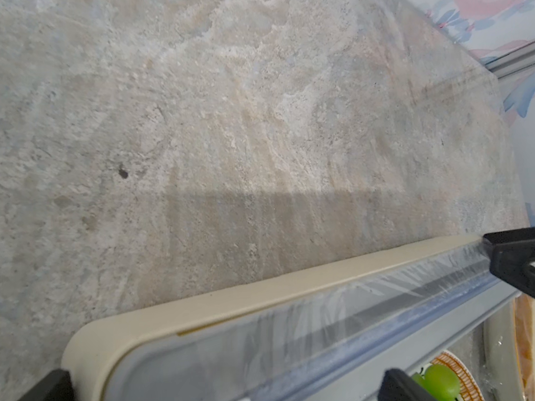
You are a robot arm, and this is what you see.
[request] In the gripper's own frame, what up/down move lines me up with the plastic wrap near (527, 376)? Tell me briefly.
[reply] It's 19.5cm down in the gripper's frame.
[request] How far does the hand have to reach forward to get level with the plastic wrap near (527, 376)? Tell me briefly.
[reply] Something like 14.1cm.
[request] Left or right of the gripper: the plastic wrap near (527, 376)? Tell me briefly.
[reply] Right!
